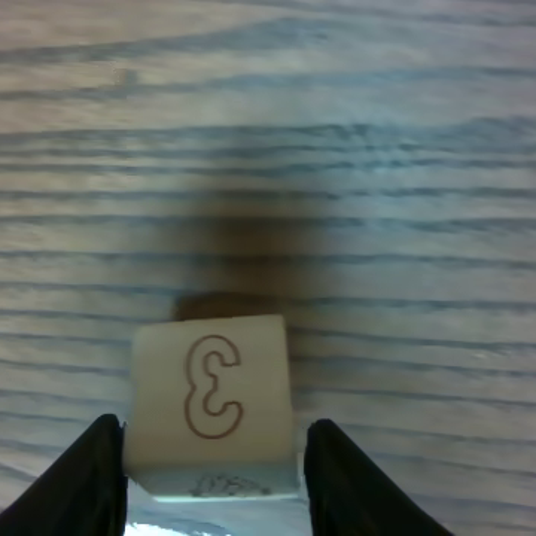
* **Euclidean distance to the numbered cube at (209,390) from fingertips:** 0.7 inches.
